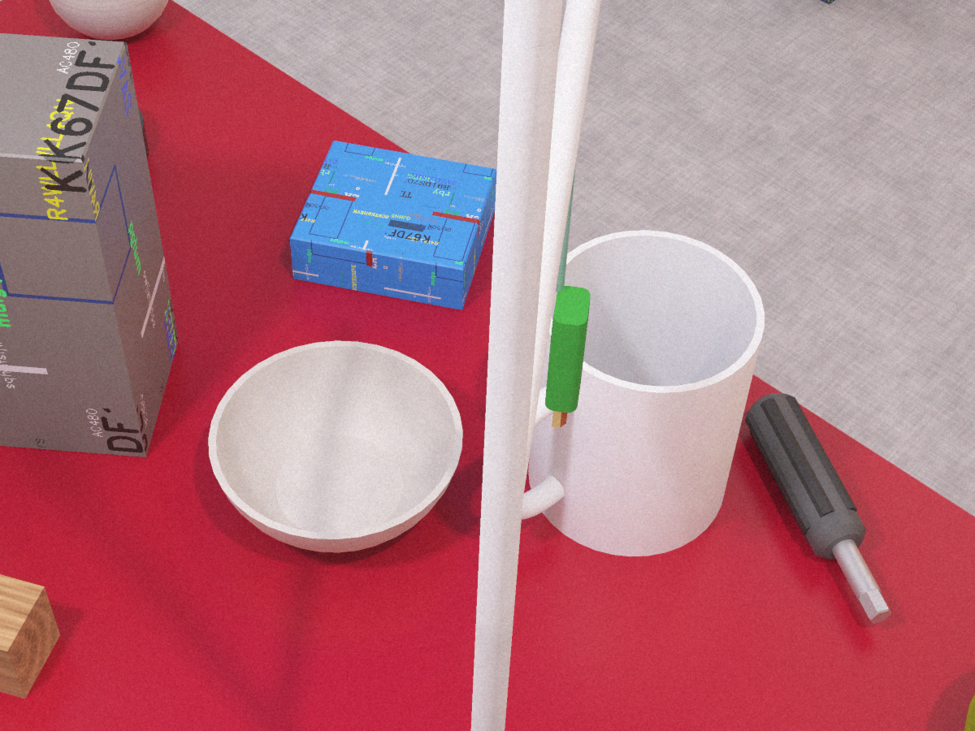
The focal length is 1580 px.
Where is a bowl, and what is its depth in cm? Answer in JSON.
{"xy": [335, 444], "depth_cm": 66.7}
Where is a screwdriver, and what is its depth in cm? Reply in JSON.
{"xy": [814, 493], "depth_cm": 63.3}
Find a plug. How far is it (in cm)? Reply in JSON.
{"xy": [566, 352], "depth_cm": 48.0}
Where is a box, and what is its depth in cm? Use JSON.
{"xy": [394, 224], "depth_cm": 72.2}
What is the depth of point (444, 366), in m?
0.703
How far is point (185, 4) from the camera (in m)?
1.897
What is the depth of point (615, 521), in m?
0.622
